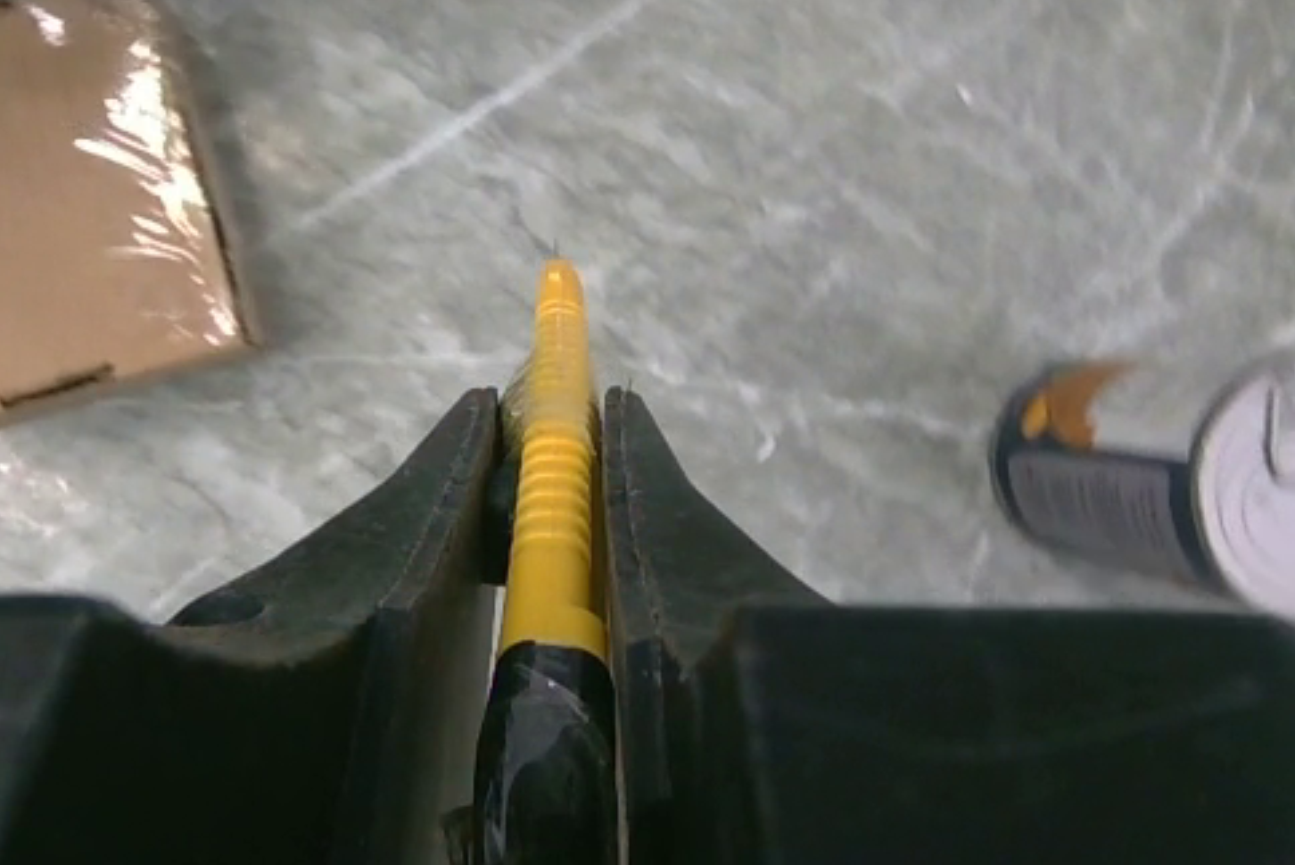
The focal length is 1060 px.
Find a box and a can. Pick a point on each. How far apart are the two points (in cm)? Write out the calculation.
Box: at (6, 186), depth: about 28.2 cm
Can: at (1258, 486), depth: about 28.8 cm
Offset in the image plane: about 35.2 cm
Depth offset = 28.8 - 28.2 = 0.6 cm
Distance = sqrt(offset in the image plane^2 + depth offset^2) = sqrt(35.2^2 + 0.6^2) = 35.2 cm
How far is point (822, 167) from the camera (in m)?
0.386
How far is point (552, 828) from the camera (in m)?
0.083
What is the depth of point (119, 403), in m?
0.341
